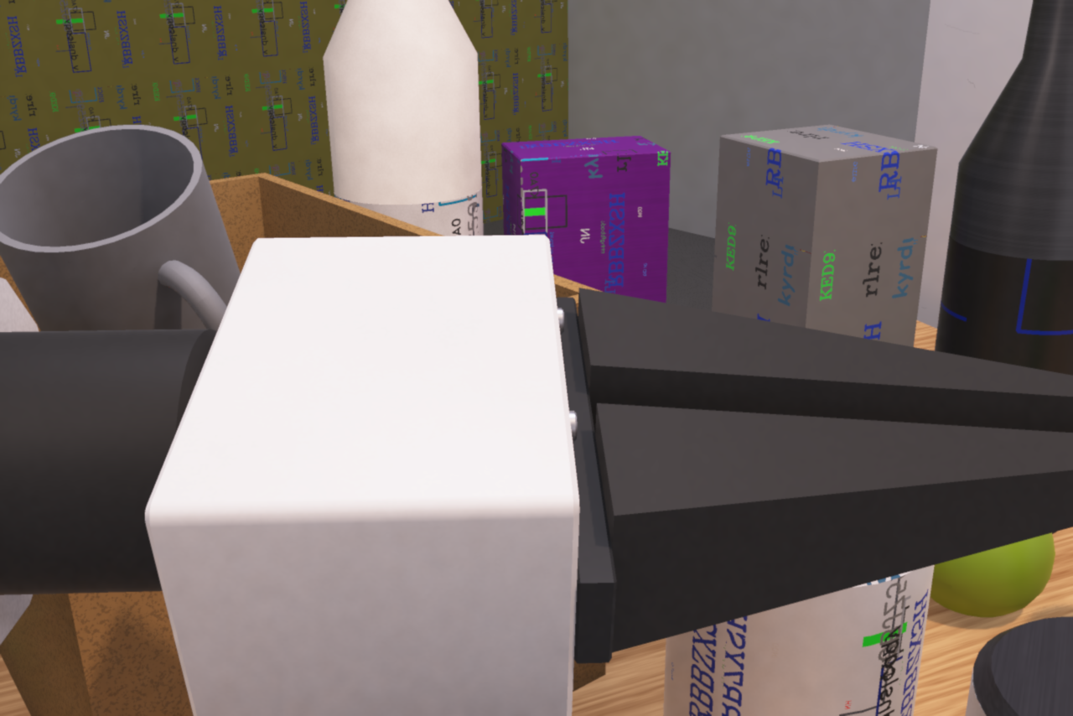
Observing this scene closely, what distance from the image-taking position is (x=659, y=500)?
166mm

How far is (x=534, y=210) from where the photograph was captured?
651 millimetres

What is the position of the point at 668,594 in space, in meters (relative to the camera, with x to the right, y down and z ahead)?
(0.022, 0.039, 0.175)

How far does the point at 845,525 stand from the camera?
0.581 feet

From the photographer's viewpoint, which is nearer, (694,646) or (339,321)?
(339,321)

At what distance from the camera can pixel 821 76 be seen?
11.083ft

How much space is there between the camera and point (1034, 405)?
20.7 centimetres

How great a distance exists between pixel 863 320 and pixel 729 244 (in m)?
0.077

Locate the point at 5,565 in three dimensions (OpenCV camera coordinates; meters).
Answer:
(-0.089, 0.035, 0.178)

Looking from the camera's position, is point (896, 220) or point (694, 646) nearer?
point (694, 646)

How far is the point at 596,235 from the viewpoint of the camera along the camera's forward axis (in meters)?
0.665

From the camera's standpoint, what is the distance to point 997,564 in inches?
18.09

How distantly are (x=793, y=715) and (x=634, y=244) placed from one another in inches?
15.27

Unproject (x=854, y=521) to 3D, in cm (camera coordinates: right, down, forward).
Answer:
(5.3, 2.7, 17.7)

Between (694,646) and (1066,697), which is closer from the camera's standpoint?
(1066,697)

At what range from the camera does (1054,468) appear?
0.606 feet

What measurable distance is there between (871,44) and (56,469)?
3.379 meters

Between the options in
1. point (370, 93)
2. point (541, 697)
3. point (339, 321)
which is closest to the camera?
point (541, 697)

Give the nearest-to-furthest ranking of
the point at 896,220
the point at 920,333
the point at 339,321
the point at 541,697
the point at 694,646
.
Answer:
the point at 541,697 < the point at 339,321 < the point at 694,646 < the point at 896,220 < the point at 920,333

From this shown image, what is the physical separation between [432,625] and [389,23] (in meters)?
0.474

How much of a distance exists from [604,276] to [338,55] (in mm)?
210

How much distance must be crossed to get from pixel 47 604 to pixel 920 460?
0.889ft

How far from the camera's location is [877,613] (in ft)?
1.049
